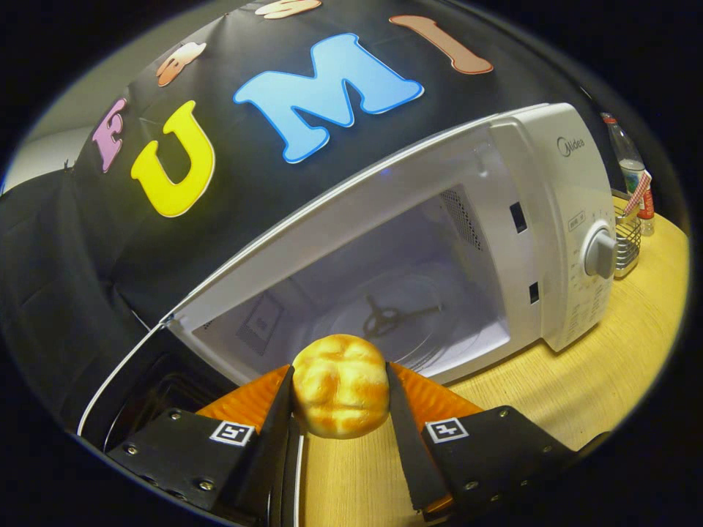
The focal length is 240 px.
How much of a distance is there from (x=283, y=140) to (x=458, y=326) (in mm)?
496

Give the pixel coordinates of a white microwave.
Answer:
[553, 219]

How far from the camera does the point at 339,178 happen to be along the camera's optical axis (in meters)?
0.462

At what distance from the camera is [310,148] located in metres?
0.435

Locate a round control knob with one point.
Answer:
(600, 252)

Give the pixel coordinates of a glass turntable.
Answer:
(389, 322)

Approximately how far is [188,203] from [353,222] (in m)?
0.558

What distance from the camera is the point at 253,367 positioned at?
212 millimetres

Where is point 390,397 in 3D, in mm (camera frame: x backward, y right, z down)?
(-102, 21, 77)

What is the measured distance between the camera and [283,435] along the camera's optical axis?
0.074 meters

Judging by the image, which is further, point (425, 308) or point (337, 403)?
point (425, 308)

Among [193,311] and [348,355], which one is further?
[193,311]

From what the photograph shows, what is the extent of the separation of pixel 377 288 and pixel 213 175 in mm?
466

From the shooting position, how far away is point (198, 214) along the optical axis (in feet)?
1.622

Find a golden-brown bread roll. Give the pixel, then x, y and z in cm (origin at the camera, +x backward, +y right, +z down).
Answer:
(340,386), at (-10.5, -0.5, 7.0)

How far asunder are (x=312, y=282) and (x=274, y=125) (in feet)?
1.273

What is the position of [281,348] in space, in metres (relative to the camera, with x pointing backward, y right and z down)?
(-0.284, -0.090, 0.125)

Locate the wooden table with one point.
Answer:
[597, 380]

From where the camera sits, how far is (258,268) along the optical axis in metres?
0.141

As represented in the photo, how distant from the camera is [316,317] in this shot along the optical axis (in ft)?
1.226

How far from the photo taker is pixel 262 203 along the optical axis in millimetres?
489

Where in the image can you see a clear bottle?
[630, 168]

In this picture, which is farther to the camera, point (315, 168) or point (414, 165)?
point (315, 168)
